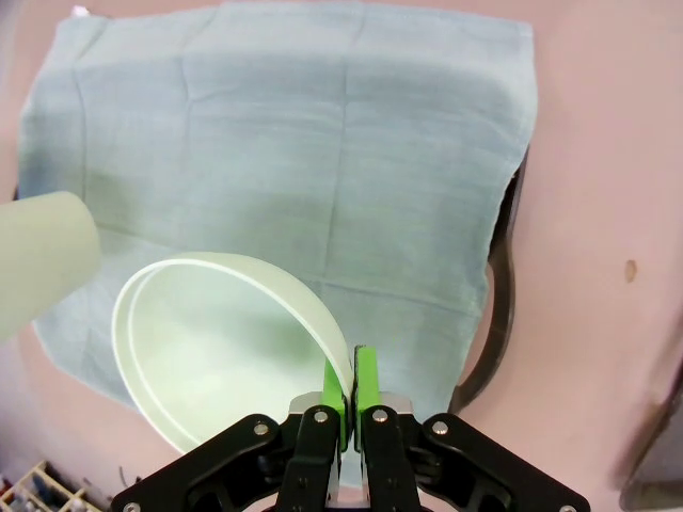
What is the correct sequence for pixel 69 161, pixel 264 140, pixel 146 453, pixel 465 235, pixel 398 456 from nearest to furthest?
pixel 398 456
pixel 465 235
pixel 264 140
pixel 69 161
pixel 146 453

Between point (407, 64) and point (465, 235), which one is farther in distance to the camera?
point (465, 235)

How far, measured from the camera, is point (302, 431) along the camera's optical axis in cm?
9.8

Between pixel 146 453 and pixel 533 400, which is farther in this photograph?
pixel 146 453

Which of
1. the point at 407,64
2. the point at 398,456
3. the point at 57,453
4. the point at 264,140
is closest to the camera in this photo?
the point at 398,456

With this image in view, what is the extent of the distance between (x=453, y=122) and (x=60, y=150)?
1.025 ft

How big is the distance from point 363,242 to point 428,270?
0.043m

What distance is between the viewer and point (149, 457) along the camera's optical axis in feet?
1.182

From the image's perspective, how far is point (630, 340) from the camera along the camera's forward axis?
219mm

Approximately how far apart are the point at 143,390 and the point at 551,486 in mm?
170

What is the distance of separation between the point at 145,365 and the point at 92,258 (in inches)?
4.65

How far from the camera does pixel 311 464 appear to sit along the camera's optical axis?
3.39 inches

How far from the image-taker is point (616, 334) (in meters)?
0.221

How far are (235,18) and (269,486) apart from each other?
25.5 cm

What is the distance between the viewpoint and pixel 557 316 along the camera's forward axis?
0.228 meters

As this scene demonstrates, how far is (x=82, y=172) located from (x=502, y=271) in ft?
1.072

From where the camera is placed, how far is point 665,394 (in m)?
0.221

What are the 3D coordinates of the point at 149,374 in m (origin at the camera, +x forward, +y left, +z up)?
(0.164, 0.091, -0.053)

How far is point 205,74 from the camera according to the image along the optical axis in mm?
214

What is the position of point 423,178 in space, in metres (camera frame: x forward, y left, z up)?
(0.215, -0.046, 0.048)

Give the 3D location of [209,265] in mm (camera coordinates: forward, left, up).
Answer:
(124, 44, 0)

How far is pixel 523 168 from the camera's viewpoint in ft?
0.616

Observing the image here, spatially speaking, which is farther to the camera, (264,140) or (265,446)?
(264,140)
